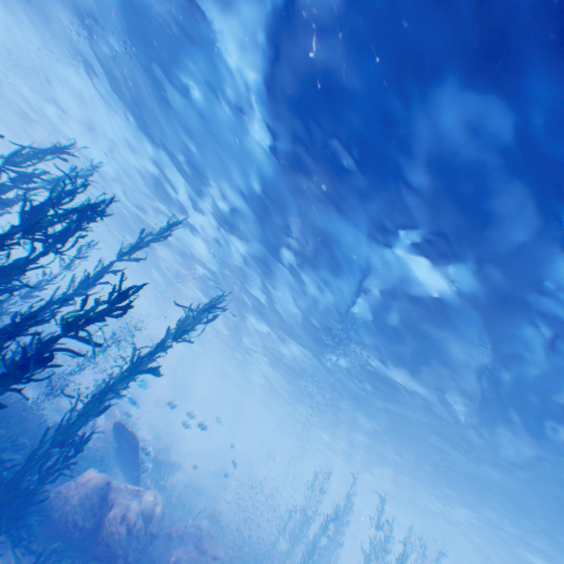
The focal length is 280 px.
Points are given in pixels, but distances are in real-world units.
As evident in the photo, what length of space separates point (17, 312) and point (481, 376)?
54.5 feet

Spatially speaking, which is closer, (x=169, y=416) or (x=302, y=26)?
(x=302, y=26)

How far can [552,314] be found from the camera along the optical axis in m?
8.50

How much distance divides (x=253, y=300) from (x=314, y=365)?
23.4 ft

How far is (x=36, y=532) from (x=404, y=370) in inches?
616

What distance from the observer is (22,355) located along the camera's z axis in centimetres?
515

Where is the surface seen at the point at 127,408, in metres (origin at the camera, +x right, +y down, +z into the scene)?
(-14.63, 11.96, 26.67)

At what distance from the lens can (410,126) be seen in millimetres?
7457

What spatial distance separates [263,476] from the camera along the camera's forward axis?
53.2 meters

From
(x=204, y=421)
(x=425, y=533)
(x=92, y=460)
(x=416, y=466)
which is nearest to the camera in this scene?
(x=92, y=460)

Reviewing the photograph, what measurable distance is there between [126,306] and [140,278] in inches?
1464

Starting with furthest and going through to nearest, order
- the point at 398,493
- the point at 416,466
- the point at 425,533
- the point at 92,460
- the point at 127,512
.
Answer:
the point at 425,533, the point at 398,493, the point at 416,466, the point at 92,460, the point at 127,512

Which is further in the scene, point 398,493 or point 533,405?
point 398,493

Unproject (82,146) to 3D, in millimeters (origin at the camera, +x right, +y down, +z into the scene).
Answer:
(-14897, -10096, 21047)

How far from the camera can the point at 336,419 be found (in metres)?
28.6

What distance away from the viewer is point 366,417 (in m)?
23.2

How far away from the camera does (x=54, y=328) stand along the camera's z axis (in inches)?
973

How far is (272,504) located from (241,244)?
2962 cm

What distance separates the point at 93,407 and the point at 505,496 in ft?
79.5

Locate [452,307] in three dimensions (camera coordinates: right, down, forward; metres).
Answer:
(6.40, 0.98, 10.58)

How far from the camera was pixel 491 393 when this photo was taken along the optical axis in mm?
12414

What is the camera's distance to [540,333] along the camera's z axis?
9.15 m

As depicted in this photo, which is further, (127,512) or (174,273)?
(174,273)
